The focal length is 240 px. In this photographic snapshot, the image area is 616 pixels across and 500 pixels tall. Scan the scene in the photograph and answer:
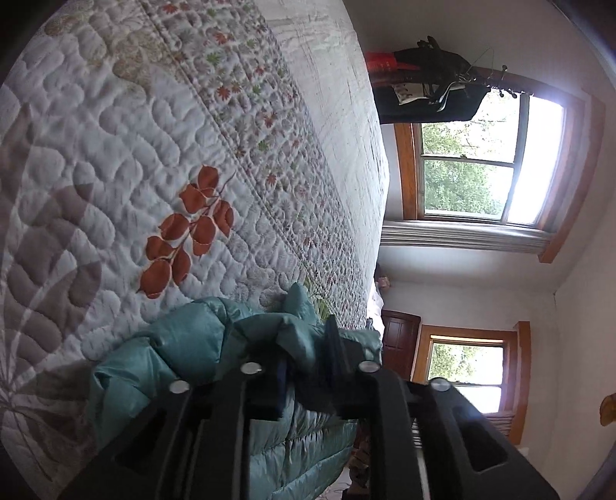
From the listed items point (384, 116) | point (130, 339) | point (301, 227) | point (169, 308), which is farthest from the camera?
point (384, 116)

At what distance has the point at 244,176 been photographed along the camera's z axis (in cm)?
17.5

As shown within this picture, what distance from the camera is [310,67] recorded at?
0.830 ft

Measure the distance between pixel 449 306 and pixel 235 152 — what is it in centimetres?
316.2

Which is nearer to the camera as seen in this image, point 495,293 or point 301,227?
point 301,227

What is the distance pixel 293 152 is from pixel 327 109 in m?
0.14

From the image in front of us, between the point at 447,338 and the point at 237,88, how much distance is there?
10.069ft

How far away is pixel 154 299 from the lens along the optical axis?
11.3 centimetres

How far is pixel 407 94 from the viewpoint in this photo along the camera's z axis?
3.365ft

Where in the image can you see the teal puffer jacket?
(185, 346)

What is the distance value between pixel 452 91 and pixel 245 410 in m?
1.62

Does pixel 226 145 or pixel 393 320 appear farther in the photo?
pixel 393 320

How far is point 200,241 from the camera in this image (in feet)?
0.47

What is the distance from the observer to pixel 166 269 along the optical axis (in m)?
0.12

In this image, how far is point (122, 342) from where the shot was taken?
92 millimetres

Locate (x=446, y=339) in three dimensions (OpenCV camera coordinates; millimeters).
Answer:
(1699, 952, 2428)

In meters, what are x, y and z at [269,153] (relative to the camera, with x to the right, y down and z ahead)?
(-0.036, -0.100, 0.200)

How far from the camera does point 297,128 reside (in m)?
0.24
